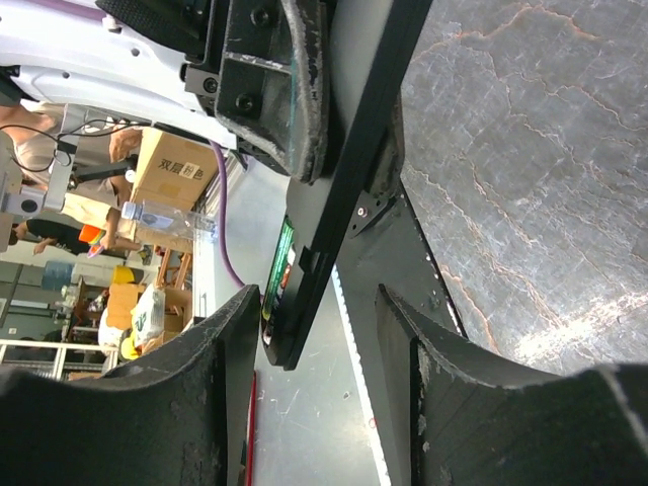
pixel (198, 285) distance from lens = 83.5 centimetres
point-to-point distance pixel (534, 172)–pixel (466, 324) = 12.2 centimetres
nearest to cam (pixel (466, 324)|pixel (440, 75)) = Pixel (466, 324)
camera-to-pixel (236, 267) distance = 69.9 centimetres
farther item, pixel (534, 172) vs pixel (393, 31) = Pixel (534, 172)
pixel (552, 94) depth from viewpoint = 28.4 centimetres
